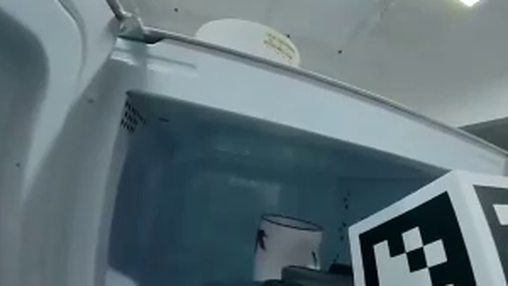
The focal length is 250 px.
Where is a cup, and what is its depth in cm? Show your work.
Position in the image: (287, 242)
Endpoints: (257, 246), (319, 252)
Size in pixels = √((319 - 257)² + (252 - 246)²) = 62 px
Physical size ≈ 7.0 cm
Depth = focal length · physical size / size in pixels = 250 · 7.0 / 62 = 28.2 cm
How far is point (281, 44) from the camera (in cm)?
19.3
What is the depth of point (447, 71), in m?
3.273
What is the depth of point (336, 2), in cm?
348.2
